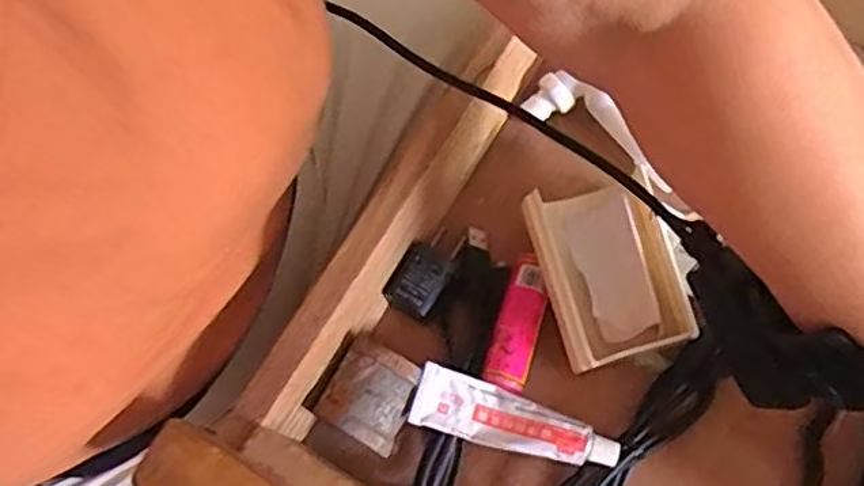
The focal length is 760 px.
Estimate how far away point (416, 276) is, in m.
0.392
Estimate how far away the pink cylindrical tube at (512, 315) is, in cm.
39.4
